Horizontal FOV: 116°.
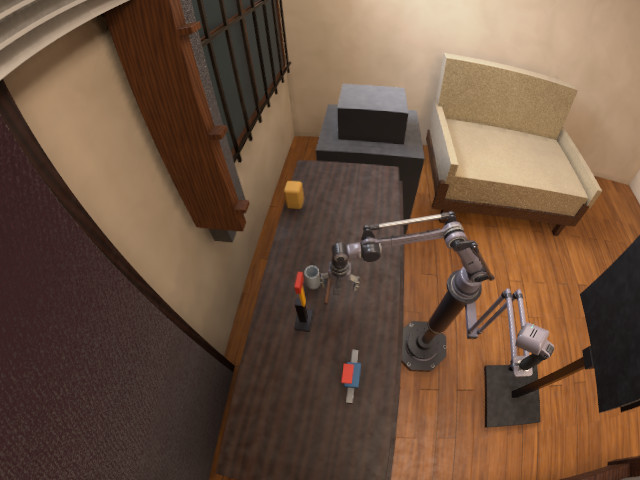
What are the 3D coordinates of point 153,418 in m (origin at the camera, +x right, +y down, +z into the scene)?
(-0.698, 0.749, 1.046)

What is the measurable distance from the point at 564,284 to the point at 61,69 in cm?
343.1

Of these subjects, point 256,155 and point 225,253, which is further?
point 256,155

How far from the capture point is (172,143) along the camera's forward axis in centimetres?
107.8

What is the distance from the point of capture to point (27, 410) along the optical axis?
46.7cm

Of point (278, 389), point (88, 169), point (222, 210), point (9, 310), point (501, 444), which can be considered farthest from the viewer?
point (501, 444)

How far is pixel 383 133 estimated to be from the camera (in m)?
1.790

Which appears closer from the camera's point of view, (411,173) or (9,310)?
(9,310)

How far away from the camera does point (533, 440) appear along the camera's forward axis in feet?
4.916

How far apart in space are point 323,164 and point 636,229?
3.939 meters

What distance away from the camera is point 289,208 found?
5.096ft

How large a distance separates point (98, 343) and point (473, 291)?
1428 mm

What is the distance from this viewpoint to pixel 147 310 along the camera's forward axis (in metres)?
1.052

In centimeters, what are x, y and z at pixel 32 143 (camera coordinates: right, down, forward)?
(-68.1, -22.9, 50.0)

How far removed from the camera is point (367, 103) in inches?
67.72

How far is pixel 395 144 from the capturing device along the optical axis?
183.4cm

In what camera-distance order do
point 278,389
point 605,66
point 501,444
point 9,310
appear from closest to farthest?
point 9,310 < point 278,389 < point 501,444 < point 605,66

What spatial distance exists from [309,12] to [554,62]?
2433 mm

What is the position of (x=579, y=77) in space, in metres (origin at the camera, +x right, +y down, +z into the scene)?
(2.676, -1.675, 2.156)

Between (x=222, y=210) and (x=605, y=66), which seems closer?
(x=222, y=210)

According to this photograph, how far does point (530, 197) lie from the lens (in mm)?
2219

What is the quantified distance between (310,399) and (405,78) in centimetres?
289.2

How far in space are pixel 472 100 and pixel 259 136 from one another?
6.429 ft
